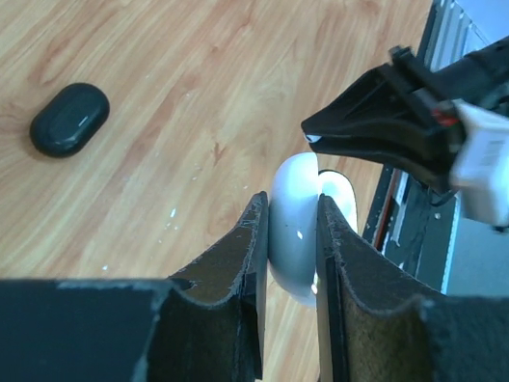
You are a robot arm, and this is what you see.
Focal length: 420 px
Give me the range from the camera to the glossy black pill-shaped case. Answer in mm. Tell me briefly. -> Depth: 313 mm.
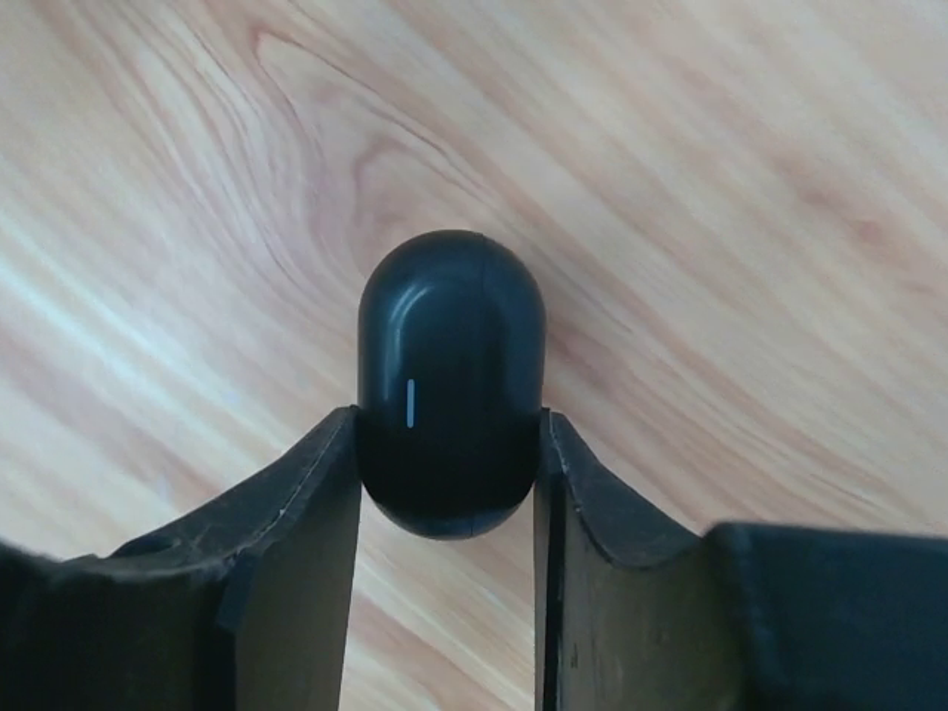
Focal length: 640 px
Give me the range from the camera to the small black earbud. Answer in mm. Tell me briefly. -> Depth: 121 mm.
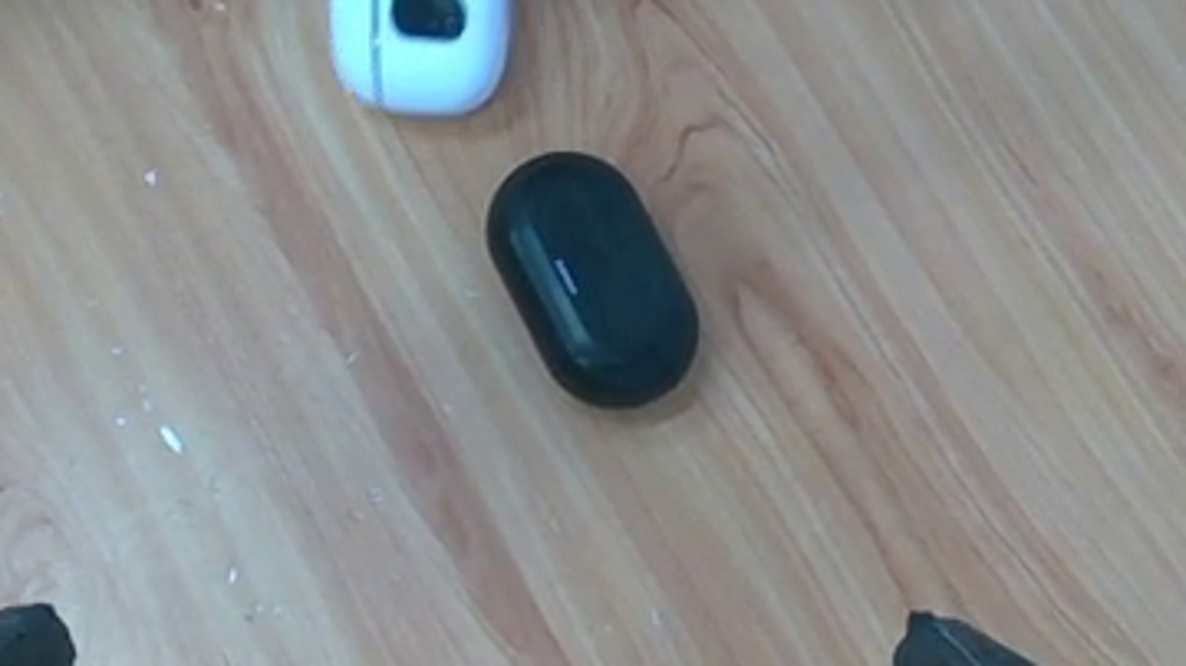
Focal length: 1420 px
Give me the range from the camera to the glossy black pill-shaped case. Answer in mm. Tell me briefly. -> Depth: 340 mm.
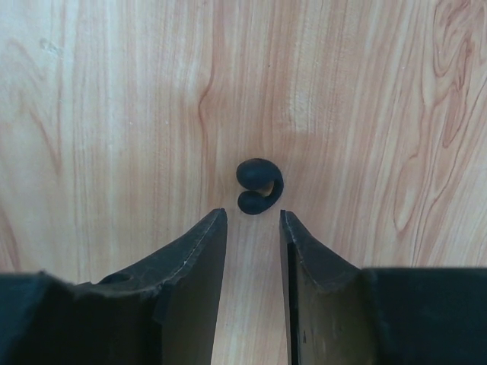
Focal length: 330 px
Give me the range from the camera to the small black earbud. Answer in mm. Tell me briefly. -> Depth: 151 mm.
